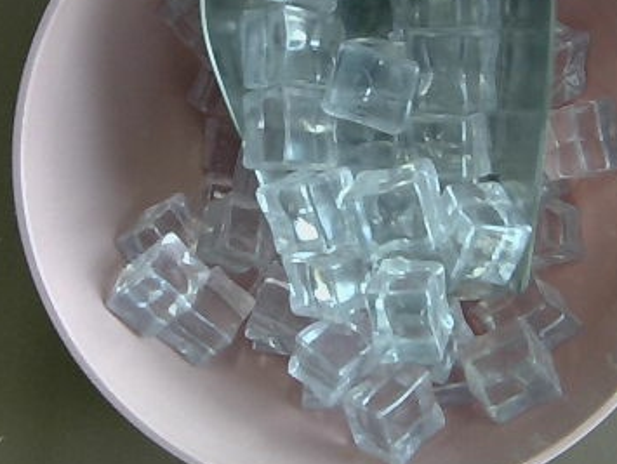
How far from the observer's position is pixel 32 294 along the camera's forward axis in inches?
13.32

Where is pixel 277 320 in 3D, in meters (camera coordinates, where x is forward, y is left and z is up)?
(0.270, 0.010, -0.029)

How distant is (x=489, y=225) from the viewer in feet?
0.756

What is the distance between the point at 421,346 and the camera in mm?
244

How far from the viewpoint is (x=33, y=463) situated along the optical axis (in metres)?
0.346

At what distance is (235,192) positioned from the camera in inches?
10.57

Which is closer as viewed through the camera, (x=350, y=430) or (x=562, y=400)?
(x=562, y=400)

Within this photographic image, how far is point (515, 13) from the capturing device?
22.7cm

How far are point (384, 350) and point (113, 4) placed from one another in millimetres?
137

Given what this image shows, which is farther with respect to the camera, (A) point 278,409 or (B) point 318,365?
(A) point 278,409

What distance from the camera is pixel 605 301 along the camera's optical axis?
26.1 cm

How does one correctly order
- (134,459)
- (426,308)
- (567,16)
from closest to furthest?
(426,308)
(567,16)
(134,459)

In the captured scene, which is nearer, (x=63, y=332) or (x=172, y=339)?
(x=63, y=332)

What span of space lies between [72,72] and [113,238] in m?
0.062

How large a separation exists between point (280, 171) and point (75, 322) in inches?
2.98

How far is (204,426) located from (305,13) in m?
0.131

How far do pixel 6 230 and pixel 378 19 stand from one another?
0.187 metres

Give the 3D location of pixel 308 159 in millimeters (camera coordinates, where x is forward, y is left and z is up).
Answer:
(237, 0, 22)

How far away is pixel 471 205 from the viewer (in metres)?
0.234

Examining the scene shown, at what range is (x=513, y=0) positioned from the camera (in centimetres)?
22.6

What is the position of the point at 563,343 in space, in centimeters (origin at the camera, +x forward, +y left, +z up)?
(26.5, -8.3, -3.6)

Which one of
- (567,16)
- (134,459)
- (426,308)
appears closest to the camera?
(426,308)
